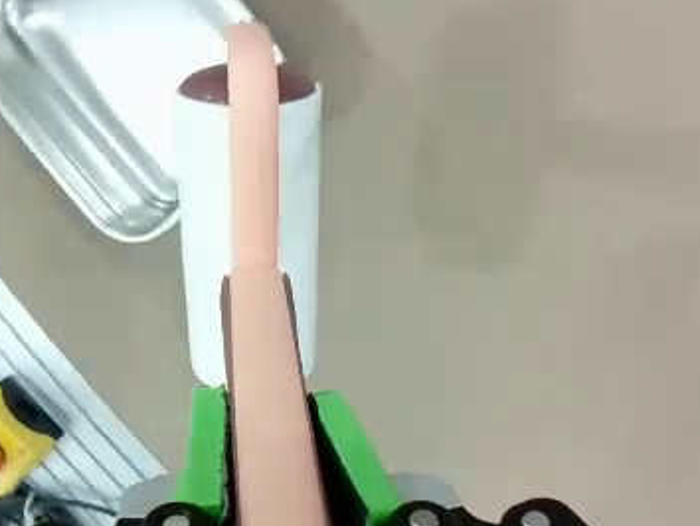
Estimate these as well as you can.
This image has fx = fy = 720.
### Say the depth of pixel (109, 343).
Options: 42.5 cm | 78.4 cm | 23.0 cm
42.5 cm

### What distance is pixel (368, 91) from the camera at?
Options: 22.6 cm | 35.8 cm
35.8 cm

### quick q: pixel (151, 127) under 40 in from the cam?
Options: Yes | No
Yes

